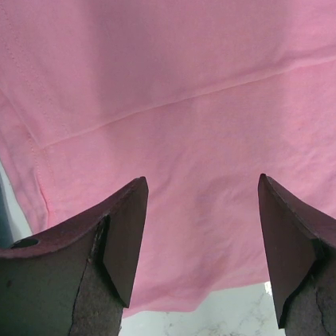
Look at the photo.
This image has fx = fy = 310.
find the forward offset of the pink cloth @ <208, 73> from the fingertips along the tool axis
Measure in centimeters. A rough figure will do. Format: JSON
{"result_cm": 8}
